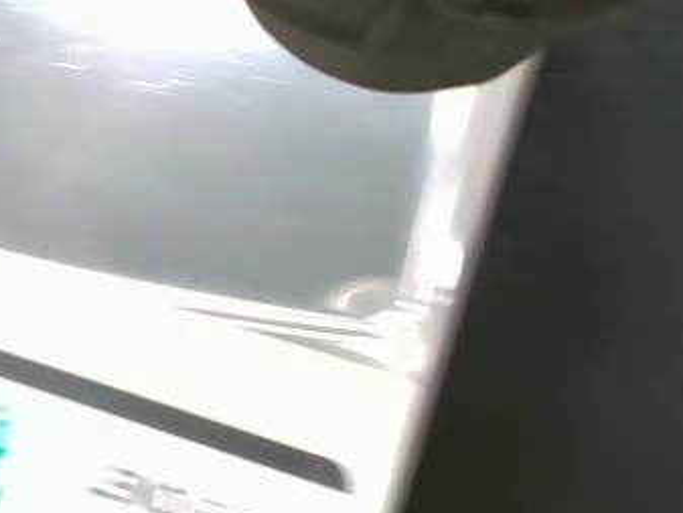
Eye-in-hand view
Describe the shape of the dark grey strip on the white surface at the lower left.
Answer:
It is a long, narrow bar with a rounded end on the right.
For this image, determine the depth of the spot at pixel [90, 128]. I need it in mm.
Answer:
about 290 millimeters
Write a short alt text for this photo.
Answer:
A blurry, overexposed close-up of a shiny grey panel above a white surface, with a dark area on the right.
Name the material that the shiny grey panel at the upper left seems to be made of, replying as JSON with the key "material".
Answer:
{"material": "metal"}
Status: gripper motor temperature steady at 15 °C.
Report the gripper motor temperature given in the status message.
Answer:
The gripper motor temperature is 15 °C.
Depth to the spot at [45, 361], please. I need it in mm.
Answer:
about 273 millimeters
